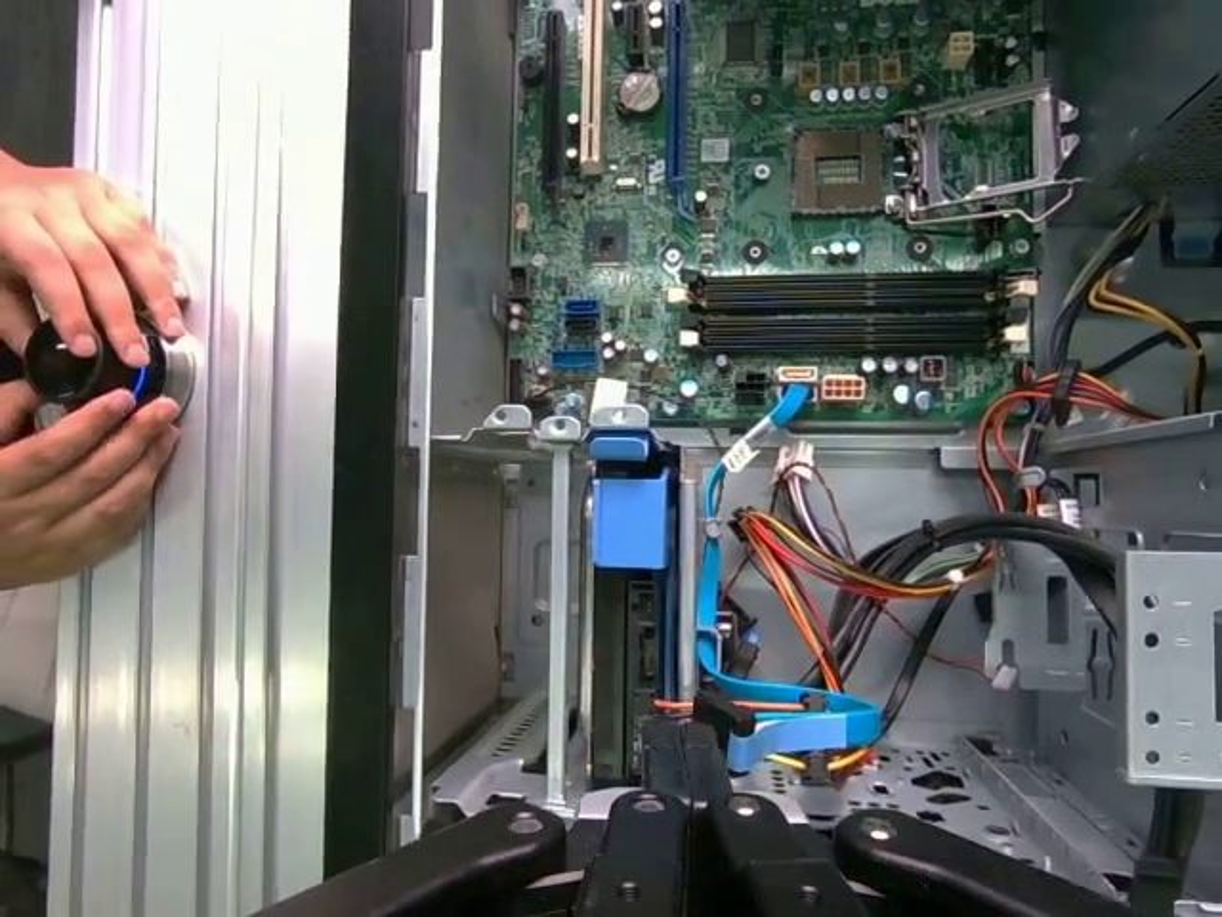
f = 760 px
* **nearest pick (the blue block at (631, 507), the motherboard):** The blue block.
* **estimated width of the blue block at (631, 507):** 2.2 cm.
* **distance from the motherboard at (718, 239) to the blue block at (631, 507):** 19.3 cm.
